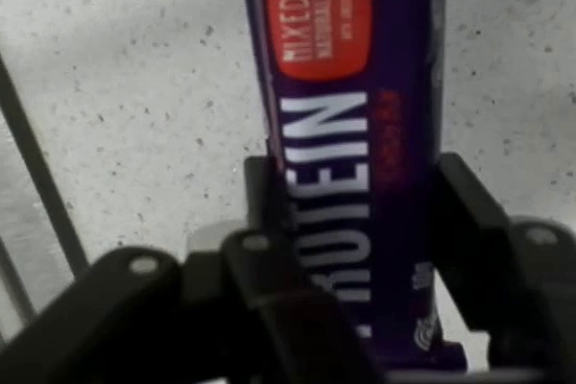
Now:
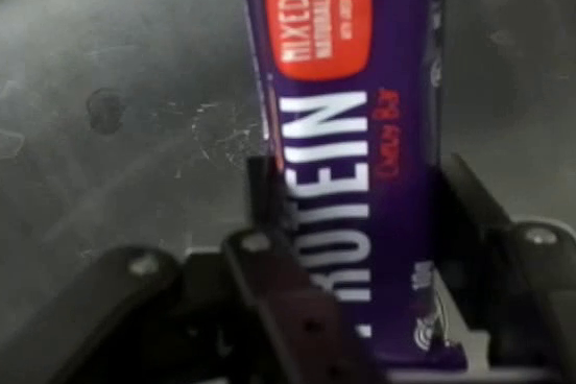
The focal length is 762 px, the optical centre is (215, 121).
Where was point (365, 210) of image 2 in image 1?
moved
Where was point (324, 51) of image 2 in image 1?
moved
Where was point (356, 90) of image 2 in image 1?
moved
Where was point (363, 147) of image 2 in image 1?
moved
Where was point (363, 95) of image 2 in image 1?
moved
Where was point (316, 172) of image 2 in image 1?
moved
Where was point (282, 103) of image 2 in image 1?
moved
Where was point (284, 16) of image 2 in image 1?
moved
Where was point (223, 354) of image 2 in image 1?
on the gripper
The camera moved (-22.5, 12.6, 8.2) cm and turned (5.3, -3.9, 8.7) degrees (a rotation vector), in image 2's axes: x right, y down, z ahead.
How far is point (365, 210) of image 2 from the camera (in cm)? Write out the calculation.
Match in image 1: it moved, so can't triangulate
Depth by eye ≈ 15.1 cm
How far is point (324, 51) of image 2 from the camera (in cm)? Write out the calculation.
Match in image 1: it moved, so can't triangulate
Depth by eye ≈ 13.9 cm
